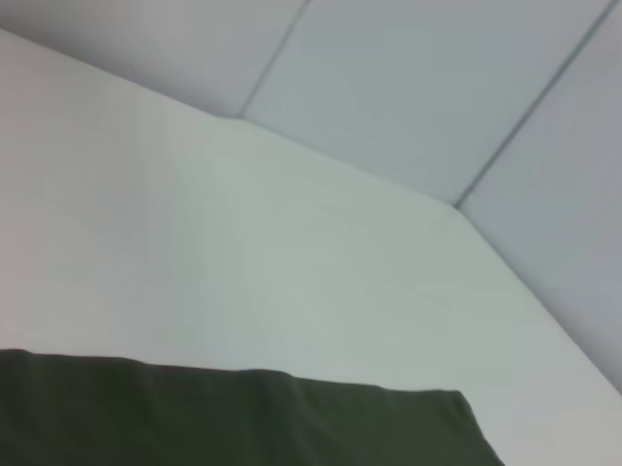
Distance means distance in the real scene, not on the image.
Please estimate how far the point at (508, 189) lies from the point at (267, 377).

0.69 m.

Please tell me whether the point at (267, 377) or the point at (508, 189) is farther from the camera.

The point at (508, 189).

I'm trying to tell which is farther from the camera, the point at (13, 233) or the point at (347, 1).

The point at (347, 1).

